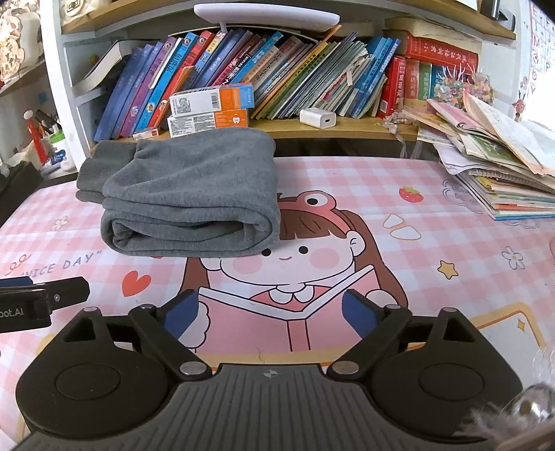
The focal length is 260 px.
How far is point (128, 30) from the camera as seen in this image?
17.97 inches

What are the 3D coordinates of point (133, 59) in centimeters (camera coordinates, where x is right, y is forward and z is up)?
(-26.5, 37.6, 33.8)

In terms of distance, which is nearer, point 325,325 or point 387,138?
point 325,325

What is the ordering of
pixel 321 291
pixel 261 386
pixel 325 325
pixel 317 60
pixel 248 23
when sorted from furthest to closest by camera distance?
pixel 317 60, pixel 248 23, pixel 321 291, pixel 325 325, pixel 261 386

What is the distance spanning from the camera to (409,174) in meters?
0.371

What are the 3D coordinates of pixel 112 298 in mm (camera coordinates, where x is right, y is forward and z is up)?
(-154, 217, -67)

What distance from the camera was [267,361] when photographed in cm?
17.1

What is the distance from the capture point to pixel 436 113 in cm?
37.2

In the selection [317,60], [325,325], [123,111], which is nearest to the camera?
[325,325]

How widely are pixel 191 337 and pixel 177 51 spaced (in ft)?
1.543

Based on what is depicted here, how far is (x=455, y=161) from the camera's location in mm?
295

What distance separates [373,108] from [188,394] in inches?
21.95

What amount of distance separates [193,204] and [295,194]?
0.158 meters

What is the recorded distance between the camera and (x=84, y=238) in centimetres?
29.0

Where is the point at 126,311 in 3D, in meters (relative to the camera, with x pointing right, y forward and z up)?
(-0.132, 0.206, -0.075)

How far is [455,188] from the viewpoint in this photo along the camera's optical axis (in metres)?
0.336

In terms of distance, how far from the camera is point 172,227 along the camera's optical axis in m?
0.236

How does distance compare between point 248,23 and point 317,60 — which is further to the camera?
point 317,60

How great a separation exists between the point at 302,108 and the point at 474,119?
0.320 m

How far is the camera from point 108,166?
0.795ft

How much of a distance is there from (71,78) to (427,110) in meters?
0.746

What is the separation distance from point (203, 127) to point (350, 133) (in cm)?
26.0

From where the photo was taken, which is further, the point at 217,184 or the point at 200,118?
the point at 200,118
